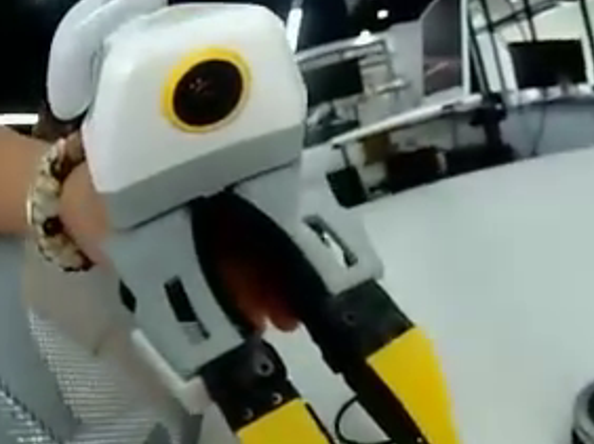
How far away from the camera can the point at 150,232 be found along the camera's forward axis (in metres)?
0.150

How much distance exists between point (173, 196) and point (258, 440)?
0.083m

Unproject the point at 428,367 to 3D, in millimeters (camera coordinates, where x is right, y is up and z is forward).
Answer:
(37, -42, 118)

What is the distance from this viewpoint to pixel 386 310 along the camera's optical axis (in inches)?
5.12

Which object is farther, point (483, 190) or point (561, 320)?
point (483, 190)

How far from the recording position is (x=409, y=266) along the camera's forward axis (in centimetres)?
34.2

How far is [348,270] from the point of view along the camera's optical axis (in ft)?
0.463

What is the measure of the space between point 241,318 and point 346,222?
0.050 metres

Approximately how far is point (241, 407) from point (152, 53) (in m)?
0.099

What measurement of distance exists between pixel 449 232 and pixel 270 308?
0.883 ft

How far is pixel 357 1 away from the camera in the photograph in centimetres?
95.5

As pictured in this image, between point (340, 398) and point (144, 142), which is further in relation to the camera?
point (340, 398)

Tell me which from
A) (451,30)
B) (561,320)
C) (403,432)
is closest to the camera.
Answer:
(403,432)

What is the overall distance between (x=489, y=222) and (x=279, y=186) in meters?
0.290

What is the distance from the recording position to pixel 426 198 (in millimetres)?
556

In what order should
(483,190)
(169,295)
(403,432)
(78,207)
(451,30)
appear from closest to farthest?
(403,432) → (169,295) → (78,207) → (483,190) → (451,30)

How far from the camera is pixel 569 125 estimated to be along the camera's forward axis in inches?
75.69

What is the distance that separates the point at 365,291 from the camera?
0.443 ft

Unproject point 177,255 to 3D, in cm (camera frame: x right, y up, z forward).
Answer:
(-4.0, -0.9, 14.5)

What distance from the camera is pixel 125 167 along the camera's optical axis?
128 mm

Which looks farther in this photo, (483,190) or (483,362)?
(483,190)

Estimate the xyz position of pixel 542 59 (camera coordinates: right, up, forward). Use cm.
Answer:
(143.4, 113.3, 241.7)
